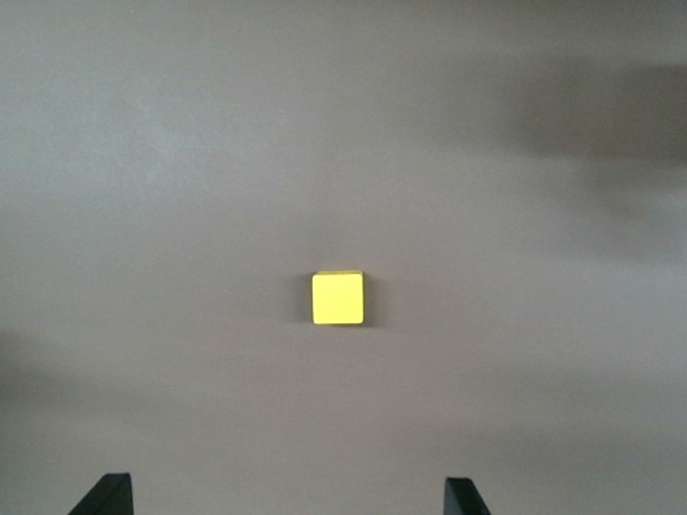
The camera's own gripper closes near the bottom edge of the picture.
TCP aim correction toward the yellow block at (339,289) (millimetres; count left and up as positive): [-25, 25]
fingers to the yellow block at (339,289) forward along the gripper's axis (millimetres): 372
